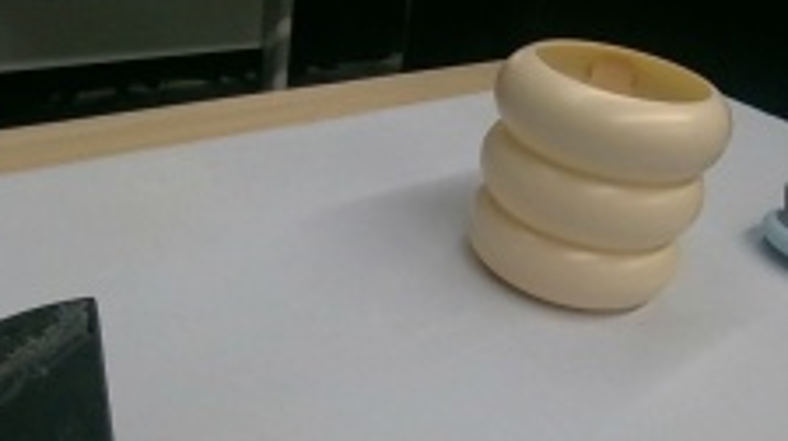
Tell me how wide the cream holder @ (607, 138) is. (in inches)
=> It's about 3.8 in across.
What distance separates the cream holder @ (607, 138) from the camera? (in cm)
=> 29.9 cm, roughly.
